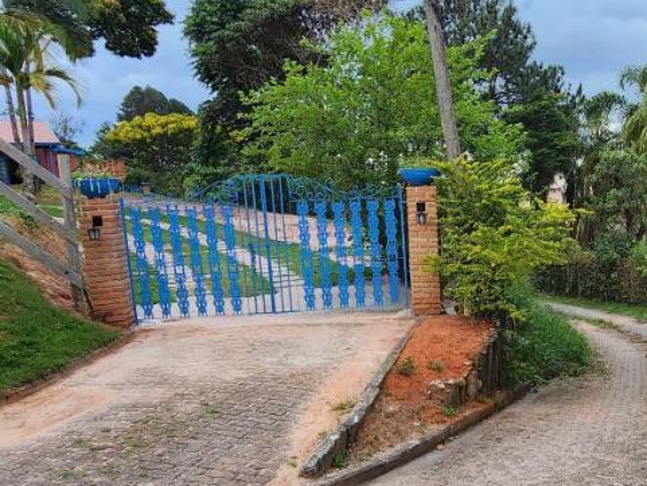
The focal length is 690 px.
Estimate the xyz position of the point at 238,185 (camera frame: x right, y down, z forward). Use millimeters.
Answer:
(-1035, -742, 10137)

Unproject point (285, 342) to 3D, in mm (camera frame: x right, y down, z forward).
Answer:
(-363, 1148, 8044)

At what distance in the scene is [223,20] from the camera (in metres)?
31.8

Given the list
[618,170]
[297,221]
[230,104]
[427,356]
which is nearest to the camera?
[427,356]

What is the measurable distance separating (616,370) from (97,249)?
23.5ft

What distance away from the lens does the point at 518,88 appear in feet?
91.2

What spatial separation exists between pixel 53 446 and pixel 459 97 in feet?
37.3

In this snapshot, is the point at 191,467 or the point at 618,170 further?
the point at 618,170

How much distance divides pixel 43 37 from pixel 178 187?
13.2 metres

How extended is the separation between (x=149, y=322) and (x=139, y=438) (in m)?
4.09

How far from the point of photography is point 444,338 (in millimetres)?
7419

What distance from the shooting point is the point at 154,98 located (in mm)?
57763

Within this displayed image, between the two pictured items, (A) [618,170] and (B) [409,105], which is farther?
(A) [618,170]

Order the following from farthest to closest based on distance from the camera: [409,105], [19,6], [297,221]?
[19,6], [409,105], [297,221]

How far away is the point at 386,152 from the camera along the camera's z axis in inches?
519

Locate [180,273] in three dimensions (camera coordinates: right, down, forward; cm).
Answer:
(-169, 44, 944)

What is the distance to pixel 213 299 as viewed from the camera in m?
9.58

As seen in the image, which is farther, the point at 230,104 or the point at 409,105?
the point at 230,104

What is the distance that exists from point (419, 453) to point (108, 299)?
491 cm

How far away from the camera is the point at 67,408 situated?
20.4 ft

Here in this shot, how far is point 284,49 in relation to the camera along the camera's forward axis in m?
29.3

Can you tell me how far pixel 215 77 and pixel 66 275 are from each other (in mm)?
23801

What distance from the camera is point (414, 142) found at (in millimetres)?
13338
